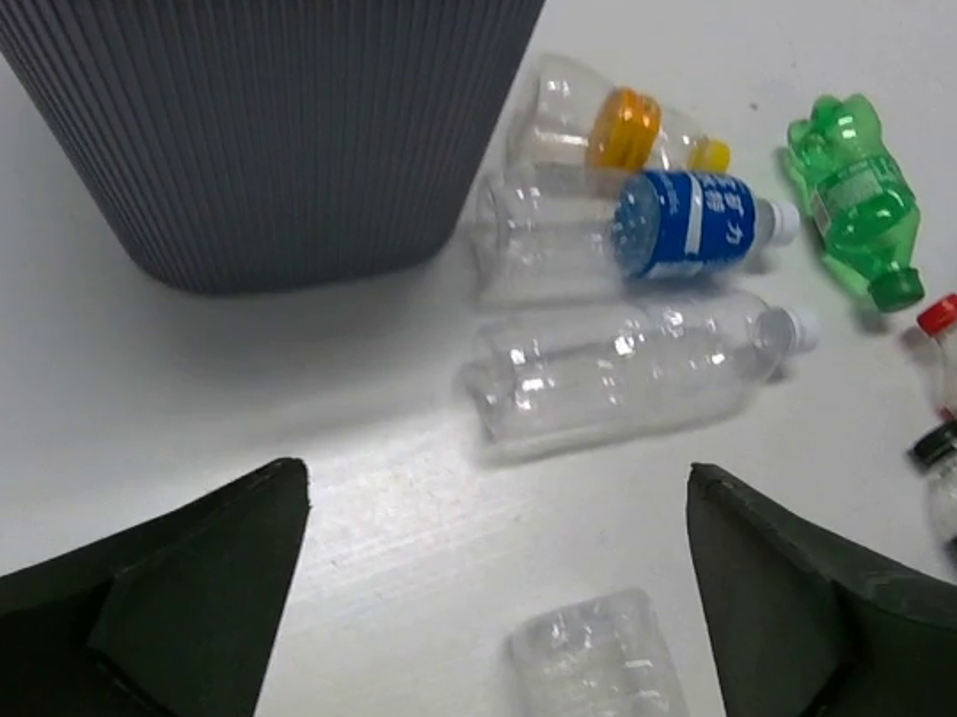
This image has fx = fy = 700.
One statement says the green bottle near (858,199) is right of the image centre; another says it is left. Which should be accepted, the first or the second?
The first
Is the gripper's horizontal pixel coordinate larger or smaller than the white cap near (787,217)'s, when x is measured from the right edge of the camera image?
Larger
